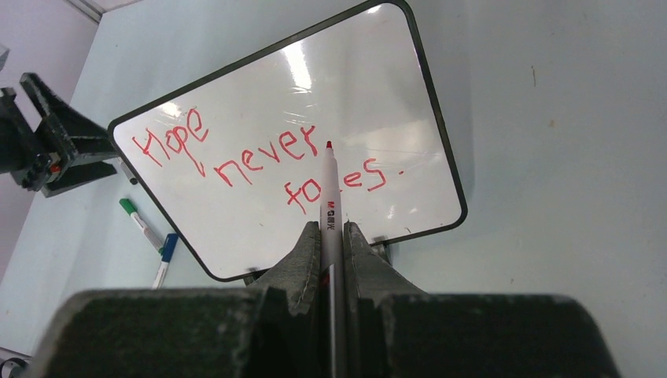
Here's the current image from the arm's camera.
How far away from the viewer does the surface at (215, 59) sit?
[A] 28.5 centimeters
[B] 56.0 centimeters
B
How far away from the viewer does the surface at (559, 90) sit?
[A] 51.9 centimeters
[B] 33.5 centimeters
B
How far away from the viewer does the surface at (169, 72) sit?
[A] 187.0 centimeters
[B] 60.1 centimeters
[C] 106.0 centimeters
B
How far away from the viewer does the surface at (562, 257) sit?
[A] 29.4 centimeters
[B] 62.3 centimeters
A
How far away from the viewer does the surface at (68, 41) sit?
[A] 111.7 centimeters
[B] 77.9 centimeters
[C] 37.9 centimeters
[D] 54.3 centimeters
B
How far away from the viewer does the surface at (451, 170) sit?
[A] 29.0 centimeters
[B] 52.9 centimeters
A
